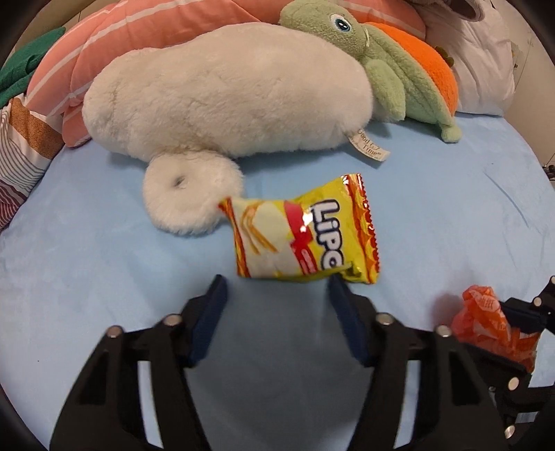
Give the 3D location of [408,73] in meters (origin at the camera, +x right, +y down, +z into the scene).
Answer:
(0.124, -0.146, 0.136)

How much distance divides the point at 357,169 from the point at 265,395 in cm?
16.9

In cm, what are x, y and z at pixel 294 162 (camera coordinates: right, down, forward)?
(1.2, -5.0, 16.3)

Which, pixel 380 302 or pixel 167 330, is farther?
pixel 380 302

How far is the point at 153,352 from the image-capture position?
0.05m

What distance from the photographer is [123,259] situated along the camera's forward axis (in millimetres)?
126

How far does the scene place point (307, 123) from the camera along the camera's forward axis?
0.417 feet

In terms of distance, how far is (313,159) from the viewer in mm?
164

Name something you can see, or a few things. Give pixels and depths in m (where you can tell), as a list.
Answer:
- white pillow [486,69]
- light blue bed sheet [104,243]: 0.133 m
- white plush toy [225,104]: 0.108 m
- snack packet [305,232]: 0.107 m

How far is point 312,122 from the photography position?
0.13 m

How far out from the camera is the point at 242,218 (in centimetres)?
10.9

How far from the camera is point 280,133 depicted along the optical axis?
128 mm

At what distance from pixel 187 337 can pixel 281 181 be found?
4.72 inches

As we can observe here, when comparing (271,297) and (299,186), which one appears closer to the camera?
(271,297)

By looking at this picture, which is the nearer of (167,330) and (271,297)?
(167,330)

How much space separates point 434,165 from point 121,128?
28.3 centimetres

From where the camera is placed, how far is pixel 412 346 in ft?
0.20

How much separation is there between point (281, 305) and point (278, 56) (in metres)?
0.15
